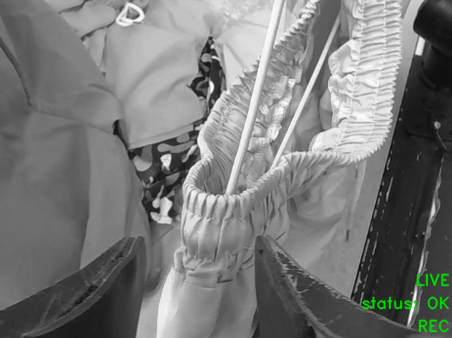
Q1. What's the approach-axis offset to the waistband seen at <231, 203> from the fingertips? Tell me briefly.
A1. 1.9 centimeters.

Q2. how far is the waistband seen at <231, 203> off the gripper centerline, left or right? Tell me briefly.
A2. Close to 1.2 centimeters right.

